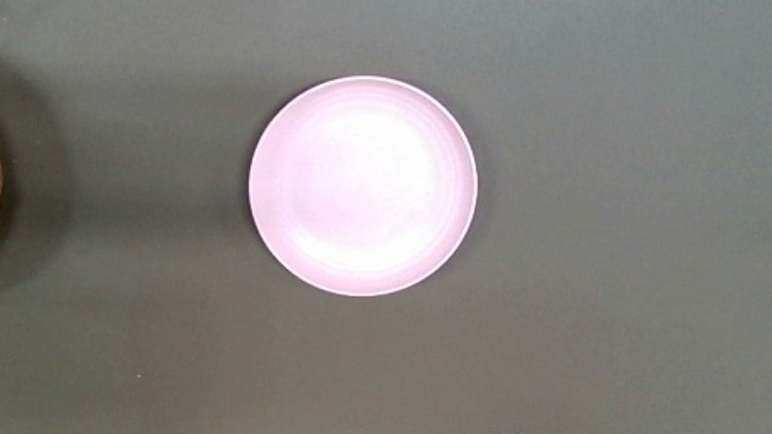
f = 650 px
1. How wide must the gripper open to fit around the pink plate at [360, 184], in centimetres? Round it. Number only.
20
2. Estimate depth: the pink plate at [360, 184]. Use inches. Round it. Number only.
22
